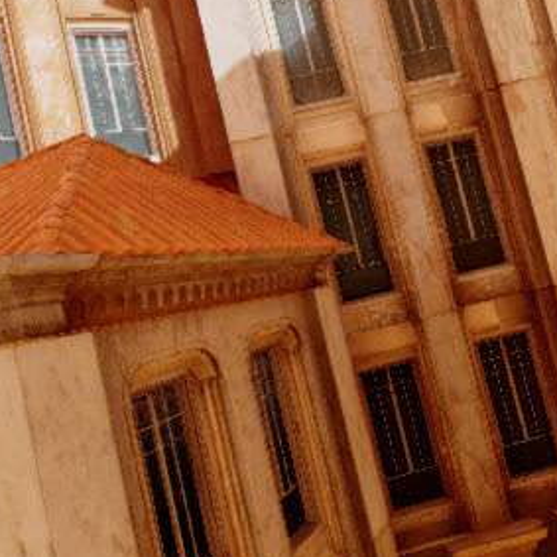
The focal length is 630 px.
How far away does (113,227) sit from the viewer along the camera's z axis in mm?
6079

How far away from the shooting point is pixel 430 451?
11.6 m

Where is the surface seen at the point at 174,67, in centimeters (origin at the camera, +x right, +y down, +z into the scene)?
(-197, -416, 1243)

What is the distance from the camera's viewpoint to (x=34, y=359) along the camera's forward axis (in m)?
5.10

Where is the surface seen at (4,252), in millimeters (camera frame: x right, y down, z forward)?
(-2162, -234, 5412)

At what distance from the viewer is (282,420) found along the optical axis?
9.41 meters

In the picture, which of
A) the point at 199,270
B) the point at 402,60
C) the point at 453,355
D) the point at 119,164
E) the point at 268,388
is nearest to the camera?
the point at 199,270

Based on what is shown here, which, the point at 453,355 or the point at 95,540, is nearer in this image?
the point at 95,540

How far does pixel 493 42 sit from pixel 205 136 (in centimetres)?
575

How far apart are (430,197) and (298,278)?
3.46m

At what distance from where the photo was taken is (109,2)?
12302 mm

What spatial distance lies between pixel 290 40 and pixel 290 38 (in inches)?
1.5

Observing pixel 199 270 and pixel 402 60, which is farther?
pixel 402 60

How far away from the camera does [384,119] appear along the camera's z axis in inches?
449

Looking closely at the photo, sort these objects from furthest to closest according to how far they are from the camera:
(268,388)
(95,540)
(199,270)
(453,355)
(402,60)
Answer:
(402,60), (453,355), (268,388), (199,270), (95,540)

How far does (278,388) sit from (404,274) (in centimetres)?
347

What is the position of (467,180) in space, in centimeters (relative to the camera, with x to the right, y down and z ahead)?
(370, -193, 1173)

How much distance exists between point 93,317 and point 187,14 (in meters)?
8.62

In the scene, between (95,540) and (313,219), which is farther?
(313,219)

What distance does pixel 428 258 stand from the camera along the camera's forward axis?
11264 mm

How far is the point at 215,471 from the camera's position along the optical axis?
746 centimetres

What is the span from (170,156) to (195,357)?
5.97 meters

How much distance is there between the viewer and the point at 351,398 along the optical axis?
33.0 feet
